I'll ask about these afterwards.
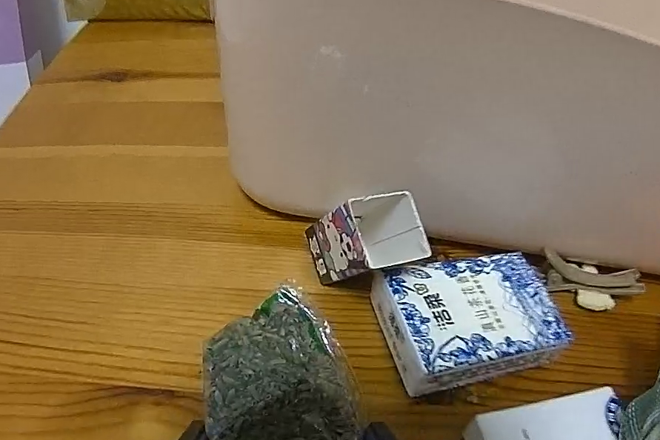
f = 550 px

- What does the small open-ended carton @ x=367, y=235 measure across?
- 24 millimetres
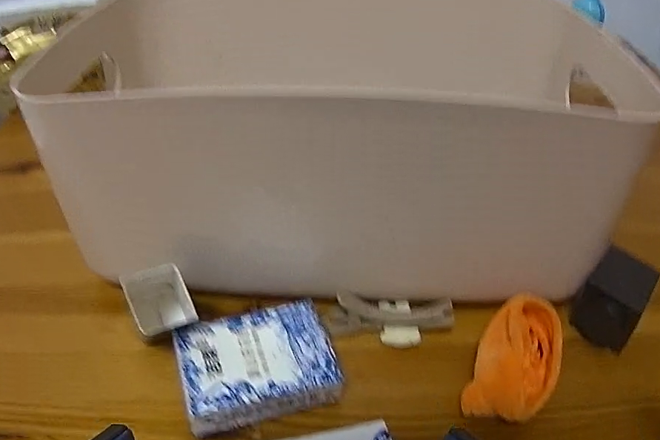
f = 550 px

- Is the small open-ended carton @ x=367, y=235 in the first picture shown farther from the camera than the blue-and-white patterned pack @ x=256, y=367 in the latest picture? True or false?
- false
